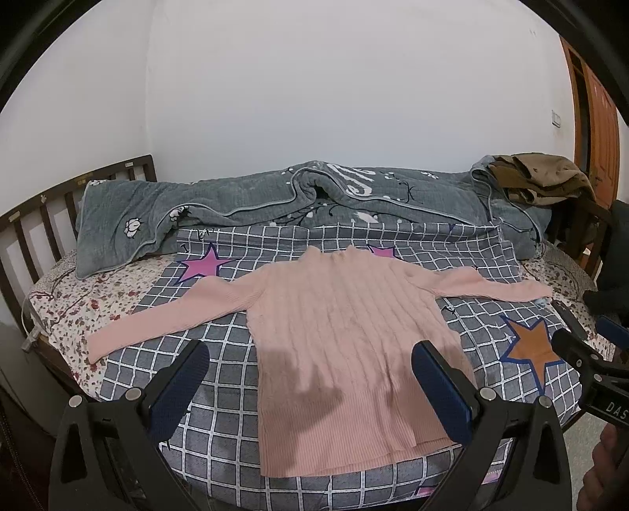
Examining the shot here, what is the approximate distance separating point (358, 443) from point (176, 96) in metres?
1.42

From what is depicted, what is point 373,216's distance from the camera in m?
0.68

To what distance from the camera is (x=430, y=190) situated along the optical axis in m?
0.71

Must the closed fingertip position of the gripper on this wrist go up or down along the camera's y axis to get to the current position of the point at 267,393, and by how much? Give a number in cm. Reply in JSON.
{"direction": "down", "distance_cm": 12.5}

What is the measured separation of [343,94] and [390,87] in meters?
0.21

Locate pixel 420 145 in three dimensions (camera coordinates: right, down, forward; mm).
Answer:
(484, -568, 886)

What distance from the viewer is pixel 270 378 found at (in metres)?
0.30

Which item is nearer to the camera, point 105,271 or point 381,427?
point 381,427

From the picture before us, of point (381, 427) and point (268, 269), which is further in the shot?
point (268, 269)

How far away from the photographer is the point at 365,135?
35.48 inches

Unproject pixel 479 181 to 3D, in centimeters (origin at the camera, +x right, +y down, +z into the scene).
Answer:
(58.8, -32.5, 65.2)

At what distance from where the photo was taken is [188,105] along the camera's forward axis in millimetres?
847

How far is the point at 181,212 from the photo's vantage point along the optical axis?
61.7 cm

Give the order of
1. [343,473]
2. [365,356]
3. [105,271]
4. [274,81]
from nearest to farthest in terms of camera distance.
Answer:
1. [343,473]
2. [365,356]
3. [105,271]
4. [274,81]

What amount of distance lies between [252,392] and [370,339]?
19.8 centimetres

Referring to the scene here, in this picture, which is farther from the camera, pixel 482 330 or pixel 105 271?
pixel 105 271

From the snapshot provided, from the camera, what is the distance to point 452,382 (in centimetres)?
7.2

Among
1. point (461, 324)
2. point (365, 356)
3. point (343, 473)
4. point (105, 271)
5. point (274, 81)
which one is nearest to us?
point (343, 473)

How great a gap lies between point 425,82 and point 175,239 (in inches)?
46.81

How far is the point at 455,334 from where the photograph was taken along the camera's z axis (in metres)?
0.34

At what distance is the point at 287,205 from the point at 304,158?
1.397ft

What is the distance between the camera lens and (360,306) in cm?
44.1

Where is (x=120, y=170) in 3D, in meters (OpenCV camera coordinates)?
(-0.865, -0.471, 0.772)

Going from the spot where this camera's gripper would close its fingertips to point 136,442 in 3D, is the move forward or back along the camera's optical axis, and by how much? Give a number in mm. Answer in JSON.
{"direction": "back", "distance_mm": 88}

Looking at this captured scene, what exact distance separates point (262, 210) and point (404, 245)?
1.403 feet

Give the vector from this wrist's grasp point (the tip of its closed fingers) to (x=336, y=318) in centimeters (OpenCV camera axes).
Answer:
(4.4, 4.3, 28.1)

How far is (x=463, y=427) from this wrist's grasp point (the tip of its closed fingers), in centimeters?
9.1
